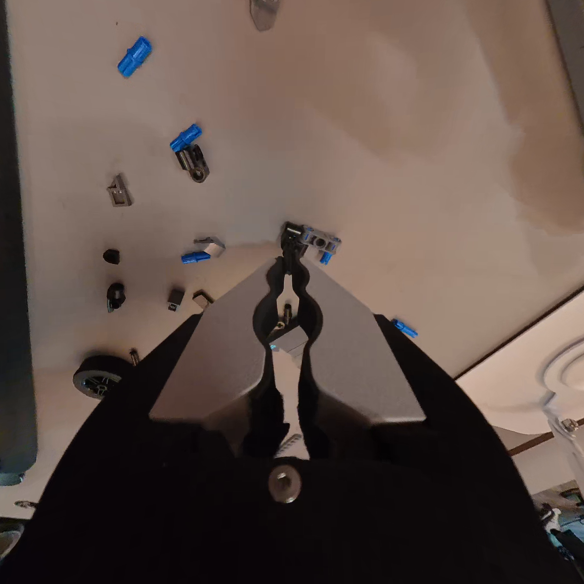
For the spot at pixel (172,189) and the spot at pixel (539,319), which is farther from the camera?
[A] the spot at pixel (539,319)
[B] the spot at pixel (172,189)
[A] the spot at pixel (539,319)
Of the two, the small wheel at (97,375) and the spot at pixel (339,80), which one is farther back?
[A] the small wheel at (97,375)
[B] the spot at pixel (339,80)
[A] the small wheel at (97,375)
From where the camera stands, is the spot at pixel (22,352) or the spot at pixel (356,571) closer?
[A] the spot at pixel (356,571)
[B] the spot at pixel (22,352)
[A] the spot at pixel (356,571)
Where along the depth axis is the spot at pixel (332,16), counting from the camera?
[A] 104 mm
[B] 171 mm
[A] 104 mm
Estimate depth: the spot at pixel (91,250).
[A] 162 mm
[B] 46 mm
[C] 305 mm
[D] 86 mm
[A] 162 mm
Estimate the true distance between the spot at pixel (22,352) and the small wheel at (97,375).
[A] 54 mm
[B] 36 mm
[A] 54 mm
